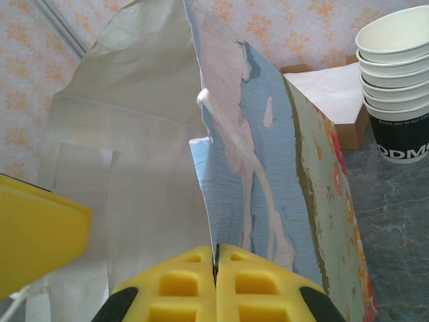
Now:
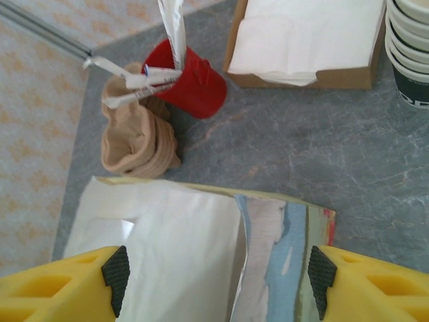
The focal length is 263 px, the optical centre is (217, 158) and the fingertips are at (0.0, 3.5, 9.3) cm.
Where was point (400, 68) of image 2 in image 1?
[372, 108]
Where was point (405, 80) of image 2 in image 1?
[377, 123]
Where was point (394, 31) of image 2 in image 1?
[363, 78]
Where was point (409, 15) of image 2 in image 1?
[367, 58]
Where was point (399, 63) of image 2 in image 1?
[371, 106]
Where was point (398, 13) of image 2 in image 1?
[362, 59]
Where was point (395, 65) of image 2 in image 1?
[368, 108]
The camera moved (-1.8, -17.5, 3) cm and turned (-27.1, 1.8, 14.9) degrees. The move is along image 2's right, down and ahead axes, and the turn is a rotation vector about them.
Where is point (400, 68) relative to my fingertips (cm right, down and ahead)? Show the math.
In image 1: (372, 108)
Lens distortion: small
Without the rotation = (372, 108) rotated by (27.1, -1.8, -14.9) degrees = (362, -96)
Shift in y = -96 - 68 = -164 px
Pixels from centre = -96 - 158 = -254 px
Depth = (focal length × move down - pixels from centre × move ahead) / shift = (263 × (-17.5) - (-254) × 3) / (-164) = (-4602.5 - (-762)) / (-164) = -3840.5 / (-164) = 23.4 cm
Right of the camera ≈ 16.5 cm
Down from the camera ≈ -8.1 cm
Offset = (right, down, depth) - fingertips = (16.5, -8.1, 23.4) - (0.0, 3.5, 9.3) = (16.5, -11.6, 14.1) cm
Would closing now pinch that exact spot? no
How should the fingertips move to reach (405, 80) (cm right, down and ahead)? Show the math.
In image 1: (377, 123)
Lens distortion: small
Without the rotation = (377, 123) rotated by (27.1, -1.8, -14.9) degrees = (368, -74)
Shift in y = -74 - 80 = -154 px
Pixels from centre = -74 - 158 = -232 px
Depth = (focal length × move down - pixels from centre × move ahead) / shift = (263 × (-17.5) - (-232) × 3) / (-154) = (-4602.5 - (-696)) / (-154) = -3906.5 / (-154) = 25.4 cm
Right of the camera ≈ 18.4 cm
Down from the camera ≈ -7.7 cm
Offset = (right, down, depth) - fingertips = (18.4, -7.7, 25.4) - (0.0, 3.5, 9.3) = (18.4, -11.2, 16.1) cm
Would closing now pinch that exact spot? no
